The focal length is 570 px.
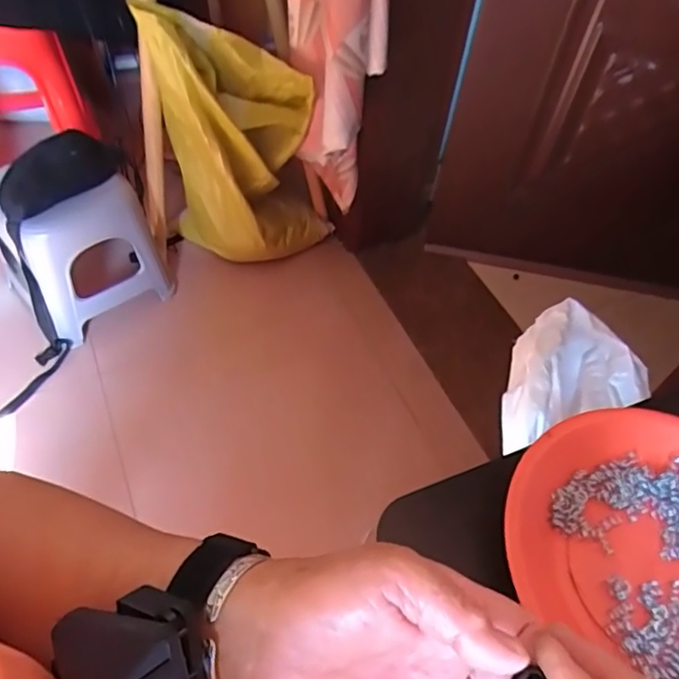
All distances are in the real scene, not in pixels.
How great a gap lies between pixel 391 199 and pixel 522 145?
0.342 m

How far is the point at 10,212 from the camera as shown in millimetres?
1096

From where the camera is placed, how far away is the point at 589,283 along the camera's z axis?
1.543 metres

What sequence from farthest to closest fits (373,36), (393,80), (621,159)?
(621,159)
(393,80)
(373,36)

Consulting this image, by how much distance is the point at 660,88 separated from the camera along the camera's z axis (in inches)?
45.57

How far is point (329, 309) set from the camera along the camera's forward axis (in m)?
1.431

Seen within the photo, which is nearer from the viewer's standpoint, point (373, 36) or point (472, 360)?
point (373, 36)

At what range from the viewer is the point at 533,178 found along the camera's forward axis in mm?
1394

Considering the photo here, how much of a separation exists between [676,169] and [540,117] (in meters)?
0.332

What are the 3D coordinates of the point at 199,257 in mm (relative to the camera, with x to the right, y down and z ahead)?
(-368, -215, 1511)

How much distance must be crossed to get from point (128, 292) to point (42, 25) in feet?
1.964

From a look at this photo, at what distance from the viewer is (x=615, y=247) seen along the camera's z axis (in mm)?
1472

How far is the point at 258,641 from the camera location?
22.6 cm

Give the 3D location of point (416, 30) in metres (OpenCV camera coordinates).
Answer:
(0.147, -0.592, 1.098)

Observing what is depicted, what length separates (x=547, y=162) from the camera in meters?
1.347

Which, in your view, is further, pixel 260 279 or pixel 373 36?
pixel 260 279

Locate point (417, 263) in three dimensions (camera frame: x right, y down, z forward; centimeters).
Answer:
(20.9, -20.3, 152.9)

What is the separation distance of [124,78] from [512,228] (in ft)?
4.706

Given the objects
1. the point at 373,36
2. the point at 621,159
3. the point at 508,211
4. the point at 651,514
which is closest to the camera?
the point at 651,514

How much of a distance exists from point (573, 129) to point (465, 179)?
0.285 m

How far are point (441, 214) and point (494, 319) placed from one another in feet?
1.077

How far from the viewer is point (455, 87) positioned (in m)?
1.281
